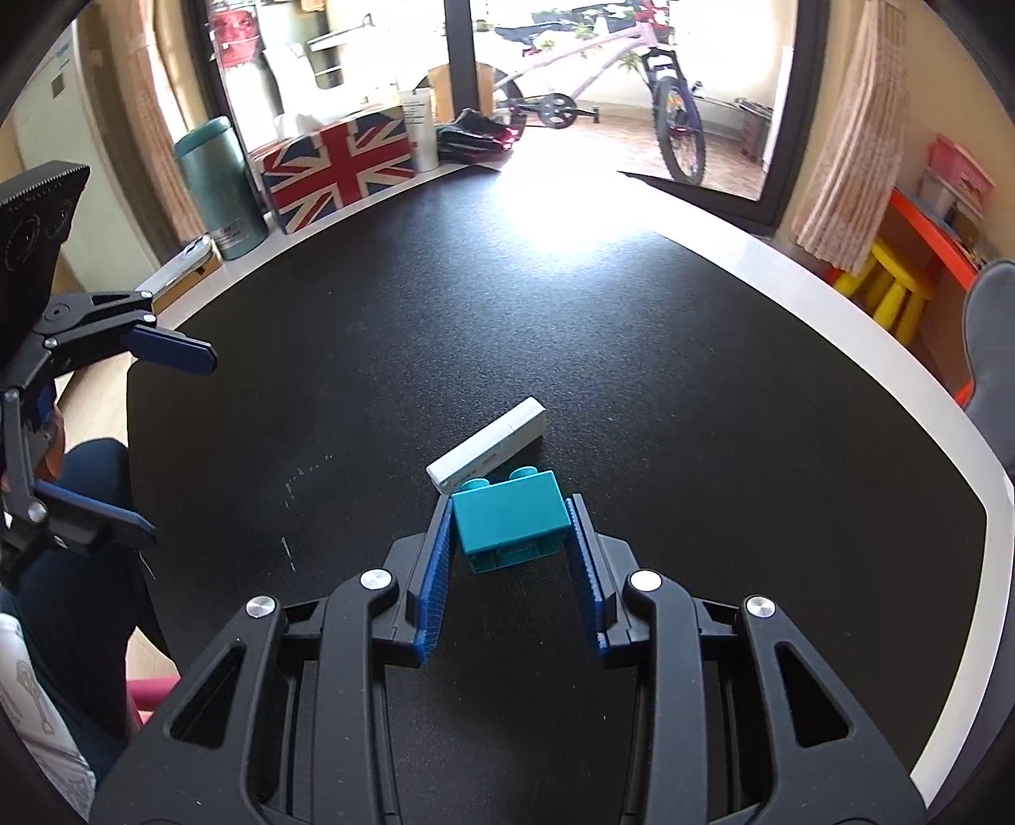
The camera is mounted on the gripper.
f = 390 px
Q: If the two objects switched spots, which would shift right in the camera's view, the white tube or the teal canister?
A: the teal canister
Q: To slide the teal canister away from the teal toy brick @ (510, 520), which way do I push it, right or left, from the camera's view?
A: left
Q: Sorting by position in the frame with the lowest in the image listed first, which of the teal toy brick @ (510, 520) or the teal canister comes first?
A: the teal toy brick
Q: If the teal toy brick @ (510, 520) were picked up and set down right beside the teal canister, would it have moved mostly away from the camera or toward the camera?
A: away from the camera
